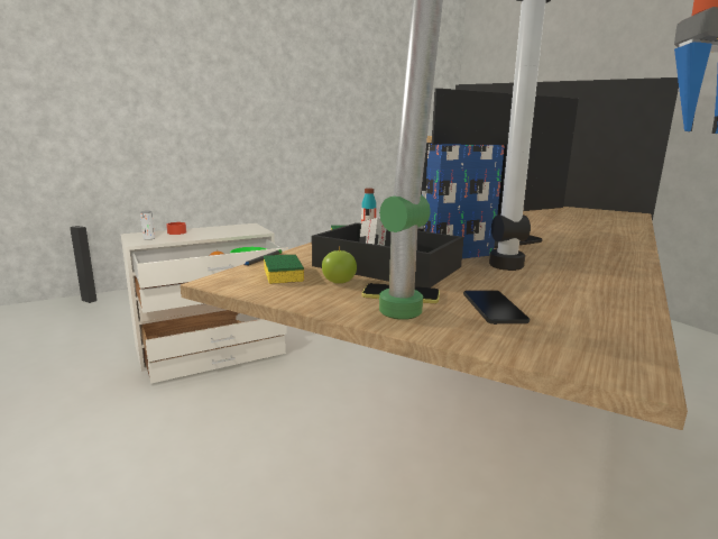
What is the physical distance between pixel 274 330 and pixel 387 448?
0.883m

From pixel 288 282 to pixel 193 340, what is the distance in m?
1.354

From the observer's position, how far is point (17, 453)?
1.696m

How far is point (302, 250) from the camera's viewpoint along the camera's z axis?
49.46 inches

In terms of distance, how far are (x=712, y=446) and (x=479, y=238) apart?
1425mm

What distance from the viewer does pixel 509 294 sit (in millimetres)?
942

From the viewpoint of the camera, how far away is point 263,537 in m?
1.363

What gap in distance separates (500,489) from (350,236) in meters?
1.018

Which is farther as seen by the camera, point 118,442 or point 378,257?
point 118,442

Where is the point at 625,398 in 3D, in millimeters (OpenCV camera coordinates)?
(335, 162, 587)

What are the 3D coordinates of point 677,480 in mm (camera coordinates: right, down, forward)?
(1102, 729, 1619)

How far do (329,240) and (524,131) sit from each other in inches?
19.60

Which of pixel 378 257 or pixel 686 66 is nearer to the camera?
pixel 686 66

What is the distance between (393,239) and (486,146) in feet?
1.638

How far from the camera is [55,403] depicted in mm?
2002

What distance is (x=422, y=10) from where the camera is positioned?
0.671 metres

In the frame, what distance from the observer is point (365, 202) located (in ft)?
4.675

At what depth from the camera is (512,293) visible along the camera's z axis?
94.9cm

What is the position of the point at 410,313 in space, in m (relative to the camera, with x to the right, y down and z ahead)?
(0.088, 0.076, 0.803)

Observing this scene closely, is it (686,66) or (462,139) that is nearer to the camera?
(686,66)

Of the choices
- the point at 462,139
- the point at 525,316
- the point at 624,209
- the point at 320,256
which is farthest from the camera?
the point at 624,209

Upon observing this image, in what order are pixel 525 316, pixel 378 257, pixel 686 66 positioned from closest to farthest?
pixel 686 66 → pixel 525 316 → pixel 378 257

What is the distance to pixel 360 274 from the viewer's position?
3.434ft
